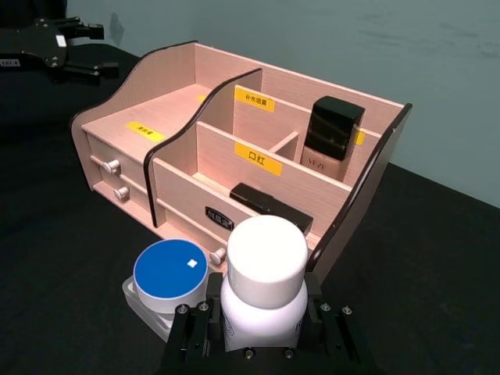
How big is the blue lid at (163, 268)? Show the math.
Real span ≈ 5.3 cm
Edges: (133, 268), (207, 268)
Apparent span = 207 - 133 = 74 px
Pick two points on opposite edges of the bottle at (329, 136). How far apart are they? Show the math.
Real span ≈ 3.9 cm
Edges: (308, 130), (353, 143)
Apparent span = sqrt((353 - 308)^2 + (143 - 130)^2) = 47 px
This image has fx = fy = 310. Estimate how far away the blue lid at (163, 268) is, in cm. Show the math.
Distance from the camera = focal length * real span / apparent span = 310 * 5.3 / 74 = 22.2 cm
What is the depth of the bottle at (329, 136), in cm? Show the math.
Distance from the camera = focal length * real span / apparent span = 310 * 3.9 / 47 = 25.7 cm
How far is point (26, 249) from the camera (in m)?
0.291
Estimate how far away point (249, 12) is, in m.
0.511
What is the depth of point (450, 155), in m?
0.418
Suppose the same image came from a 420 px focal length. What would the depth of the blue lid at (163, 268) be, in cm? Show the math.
Distance from the camera = focal length * real span / apparent span = 420 * 5.3 / 74 = 30.1 cm
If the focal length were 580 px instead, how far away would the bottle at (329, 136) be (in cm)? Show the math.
Distance from the camera = focal length * real span / apparent span = 580 * 3.9 / 47 = 48.1 cm
